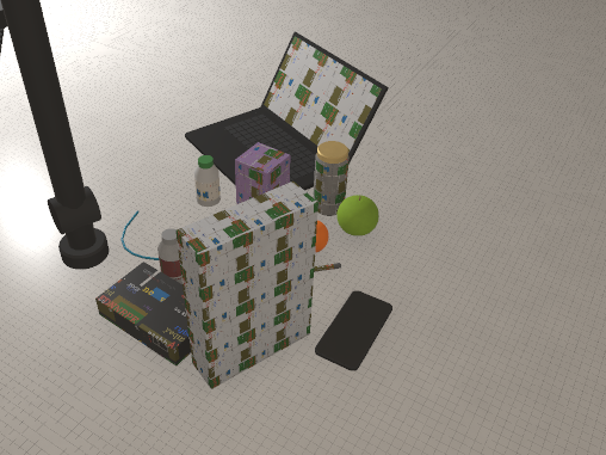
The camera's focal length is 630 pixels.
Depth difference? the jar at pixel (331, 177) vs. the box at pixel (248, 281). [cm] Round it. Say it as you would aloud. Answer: thirty-five centimetres
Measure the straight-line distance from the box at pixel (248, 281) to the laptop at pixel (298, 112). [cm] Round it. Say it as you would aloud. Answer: seventy-one centimetres
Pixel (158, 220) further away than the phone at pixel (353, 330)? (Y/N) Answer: Y
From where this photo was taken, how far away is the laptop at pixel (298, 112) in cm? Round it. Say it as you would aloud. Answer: one hundred fifty centimetres
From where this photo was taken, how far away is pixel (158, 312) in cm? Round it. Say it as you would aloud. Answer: one hundred three centimetres
